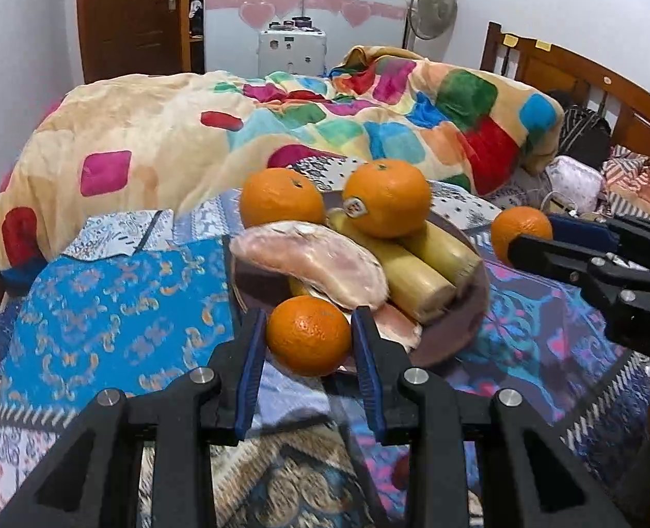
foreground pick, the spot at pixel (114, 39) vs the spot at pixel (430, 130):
spot at pixel (430, 130)
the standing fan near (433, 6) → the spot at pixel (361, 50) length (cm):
88
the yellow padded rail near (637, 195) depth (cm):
yellow padded rail not visible
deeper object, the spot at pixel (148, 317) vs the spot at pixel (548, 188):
spot at pixel (548, 188)
